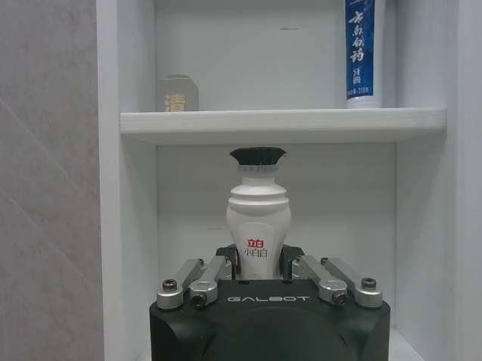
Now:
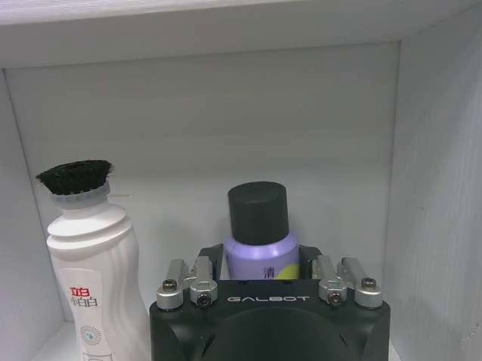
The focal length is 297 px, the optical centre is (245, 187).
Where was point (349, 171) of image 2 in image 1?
[368, 218]
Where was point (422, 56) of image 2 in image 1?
[409, 153]
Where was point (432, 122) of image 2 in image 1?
[417, 189]
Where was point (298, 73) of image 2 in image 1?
[336, 157]
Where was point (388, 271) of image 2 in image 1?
[396, 286]
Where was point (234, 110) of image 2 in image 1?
[296, 177]
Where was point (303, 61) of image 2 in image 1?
[339, 151]
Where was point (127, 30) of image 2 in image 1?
[261, 135]
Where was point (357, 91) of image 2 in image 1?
[371, 169]
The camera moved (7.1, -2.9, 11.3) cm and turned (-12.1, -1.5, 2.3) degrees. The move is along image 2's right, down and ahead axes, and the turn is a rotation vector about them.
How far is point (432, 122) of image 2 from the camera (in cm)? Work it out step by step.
Same point in image 1: (417, 189)
Lens distortion: small
With the camera's turn undone = (417, 189) rotated by (12.1, 1.5, -2.3) degrees = (431, 118)
Shift in y = 118 - 122 = -4 px, too small to triangulate
Depth ≈ 14.7 cm
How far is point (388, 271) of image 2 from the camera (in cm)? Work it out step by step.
Same point in image 1: (396, 286)
Lens distortion: small
With the camera's turn undone = (396, 286) rotated by (12.1, 1.5, -2.3) degrees = (402, 215)
Shift in y = 215 - 271 = -56 px
Pixels from centre = 215 - 187 = 28 px
Depth = (focal length * move down - pixels from centre * move ahead) / shift = (297 * (-2.9) - 28 * 11.3) / (-56) = (-861.3 - 316.4) / (-56) = -1177.7 / (-56) = 21.0 cm
